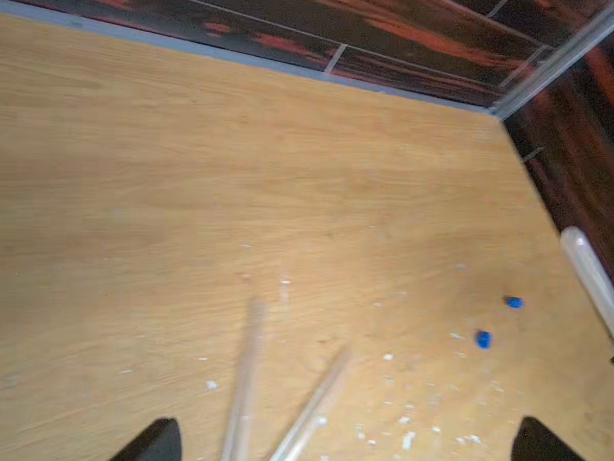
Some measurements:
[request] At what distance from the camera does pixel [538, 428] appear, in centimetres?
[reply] 8.4 centimetres or so.
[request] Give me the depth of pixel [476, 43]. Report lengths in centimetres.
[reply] About 58.7 centimetres from the camera.
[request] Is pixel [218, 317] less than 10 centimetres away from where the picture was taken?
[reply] No
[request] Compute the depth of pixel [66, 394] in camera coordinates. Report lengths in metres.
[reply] The depth is 0.251 metres.
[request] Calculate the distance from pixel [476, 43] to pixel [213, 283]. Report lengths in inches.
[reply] Somewhere around 22.9 inches.
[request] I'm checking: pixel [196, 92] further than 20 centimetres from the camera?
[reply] Yes
